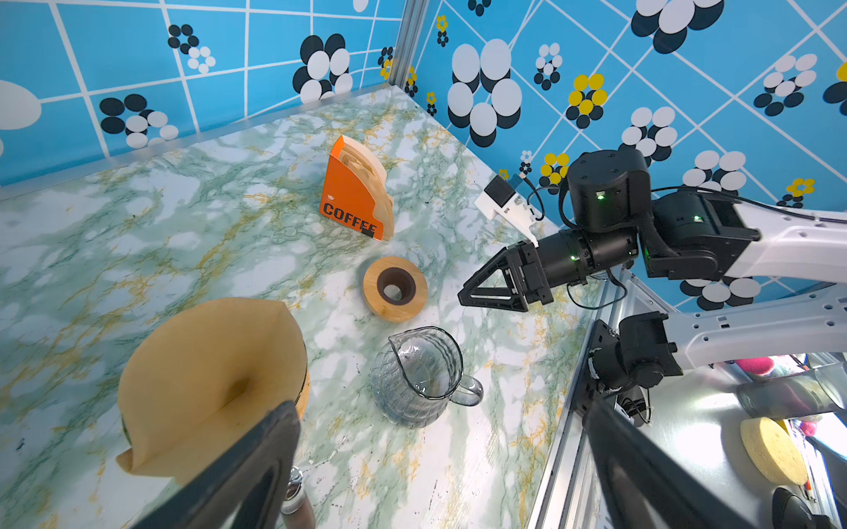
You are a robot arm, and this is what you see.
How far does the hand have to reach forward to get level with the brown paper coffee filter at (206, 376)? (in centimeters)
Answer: 8.9 centimeters
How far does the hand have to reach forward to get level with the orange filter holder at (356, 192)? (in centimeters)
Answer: 37.1 centimeters
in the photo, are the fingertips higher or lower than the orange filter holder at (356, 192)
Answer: Lower
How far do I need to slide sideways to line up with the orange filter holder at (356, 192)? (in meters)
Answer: 0.123 meters to the left
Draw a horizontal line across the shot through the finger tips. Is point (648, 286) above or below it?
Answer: Above
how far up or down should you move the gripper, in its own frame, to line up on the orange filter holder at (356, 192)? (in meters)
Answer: 0.046 meters down
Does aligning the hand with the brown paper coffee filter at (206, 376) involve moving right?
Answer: No
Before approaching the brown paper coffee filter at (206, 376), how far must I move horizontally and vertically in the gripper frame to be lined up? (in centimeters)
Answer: 16.5 centimeters to the left; 8.4 centimeters down
